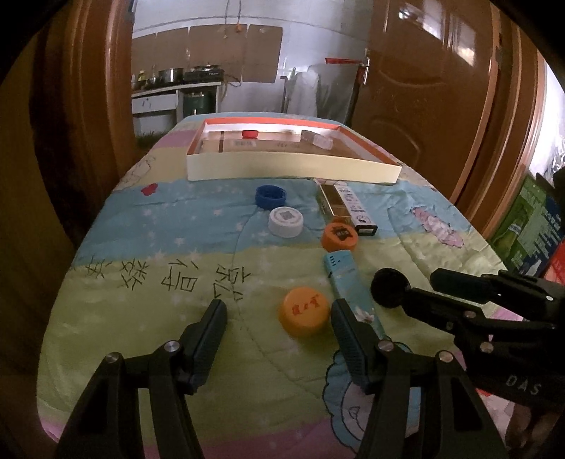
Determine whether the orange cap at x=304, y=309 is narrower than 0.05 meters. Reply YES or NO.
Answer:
YES
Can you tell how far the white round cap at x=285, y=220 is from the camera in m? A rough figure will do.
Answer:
Approx. 0.17 meters
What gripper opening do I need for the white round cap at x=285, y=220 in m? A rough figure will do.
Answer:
Approx. 0.03 meters
